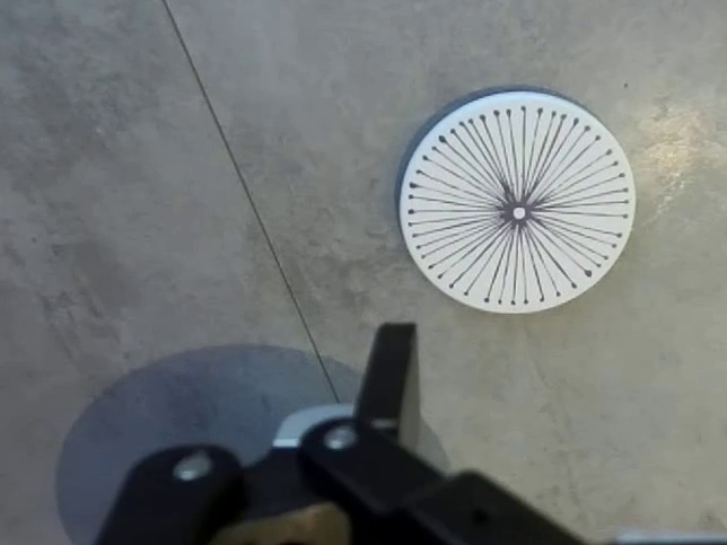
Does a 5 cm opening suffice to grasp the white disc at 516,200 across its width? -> no
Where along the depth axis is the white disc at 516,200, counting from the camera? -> 36.6 cm
